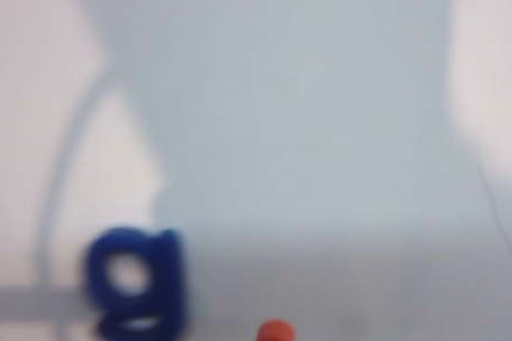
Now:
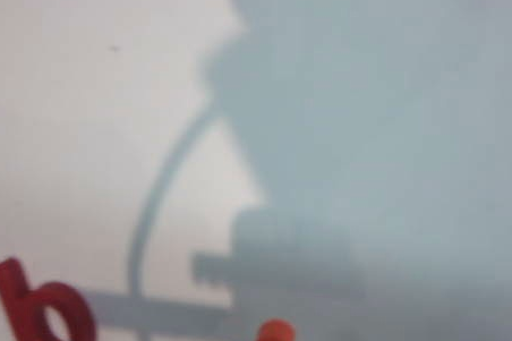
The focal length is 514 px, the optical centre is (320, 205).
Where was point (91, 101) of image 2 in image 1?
out of view
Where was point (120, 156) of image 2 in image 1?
out of view
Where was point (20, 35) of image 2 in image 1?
out of view
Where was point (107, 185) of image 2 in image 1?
out of view
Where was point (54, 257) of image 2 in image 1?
out of view
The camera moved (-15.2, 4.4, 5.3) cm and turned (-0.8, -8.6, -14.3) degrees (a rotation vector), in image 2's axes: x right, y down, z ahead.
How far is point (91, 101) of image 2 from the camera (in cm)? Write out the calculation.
Match in image 1: out of view, so can't triangulate
Estimated depth: about 12.5 cm
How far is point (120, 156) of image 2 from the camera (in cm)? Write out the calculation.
Match in image 1: out of view, so can't triangulate
Estimated depth: about 12.7 cm
